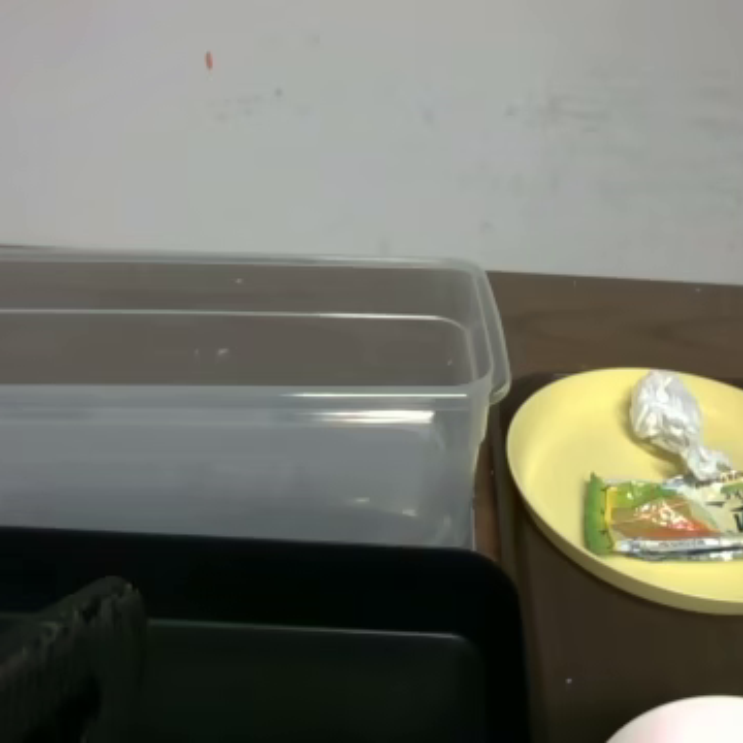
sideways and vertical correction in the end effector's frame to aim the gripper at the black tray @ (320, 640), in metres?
Shift 0.055m left and 0.146m down.
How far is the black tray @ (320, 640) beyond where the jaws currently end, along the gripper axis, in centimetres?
Something like 12.6cm.
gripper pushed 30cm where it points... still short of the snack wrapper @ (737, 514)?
no
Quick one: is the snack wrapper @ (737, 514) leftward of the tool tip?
no
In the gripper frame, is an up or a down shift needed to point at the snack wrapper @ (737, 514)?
Shift down.
